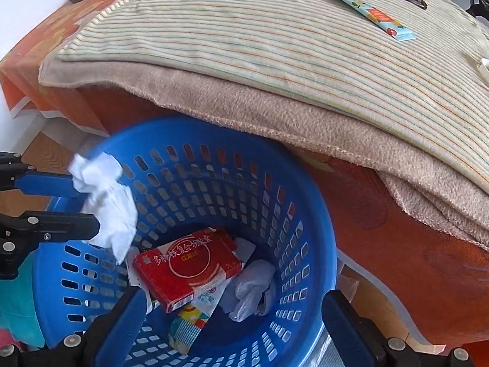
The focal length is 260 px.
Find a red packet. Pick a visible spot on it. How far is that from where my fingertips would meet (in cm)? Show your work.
Where the fingertips would meet: at (234, 289), depth ≈ 12.9 cm
Red packet: at (180, 271), depth ≈ 30.9 cm
Ahead = object depth - fingertip depth = 30.9 - 12.9 = 18.0 cm
Right of the fingertips ≈ -6.6 cm
Down from the fingertips ≈ 2.8 cm
Straight-line distance = √(ahead² + right² + down²) = √(18.0² + (-6.6)² + 2.8²) = 19.4 cm
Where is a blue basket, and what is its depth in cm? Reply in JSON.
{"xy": [193, 175], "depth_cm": 28.8}
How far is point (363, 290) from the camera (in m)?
0.37
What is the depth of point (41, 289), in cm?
17.3
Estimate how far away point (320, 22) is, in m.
0.16
